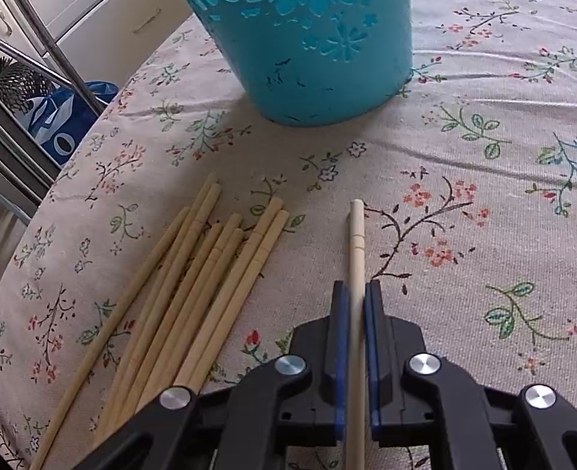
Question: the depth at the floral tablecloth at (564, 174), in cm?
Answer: 12.0 centimetres

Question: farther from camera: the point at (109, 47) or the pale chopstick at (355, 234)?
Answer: The point at (109, 47)

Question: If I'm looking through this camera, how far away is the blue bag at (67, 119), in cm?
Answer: 61.4 centimetres

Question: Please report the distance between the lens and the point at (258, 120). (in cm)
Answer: 20.7 centimetres

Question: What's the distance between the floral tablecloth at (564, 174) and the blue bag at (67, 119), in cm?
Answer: 77.4 centimetres

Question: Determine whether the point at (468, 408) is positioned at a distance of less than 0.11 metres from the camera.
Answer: Yes

